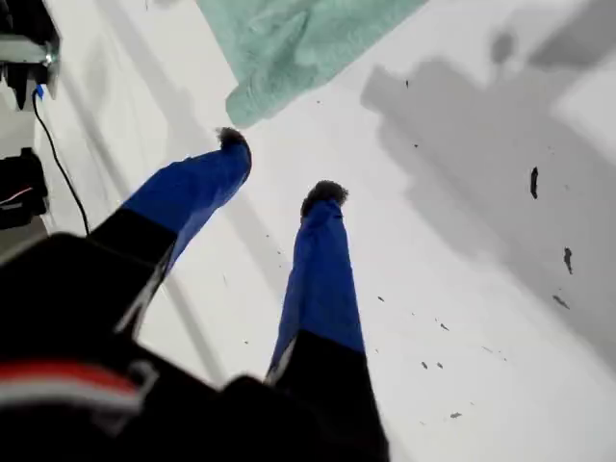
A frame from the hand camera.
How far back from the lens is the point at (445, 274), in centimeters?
20.1 cm

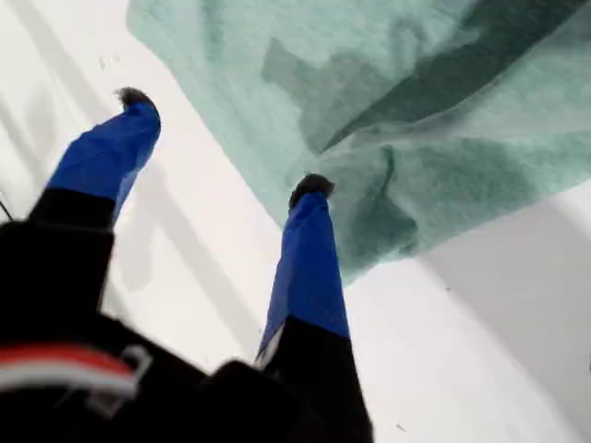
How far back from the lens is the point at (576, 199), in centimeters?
13.7 cm

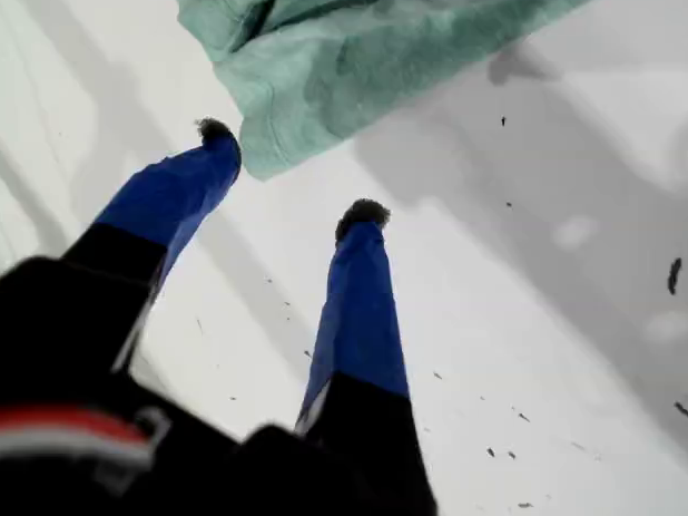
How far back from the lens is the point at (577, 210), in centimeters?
16.0 cm

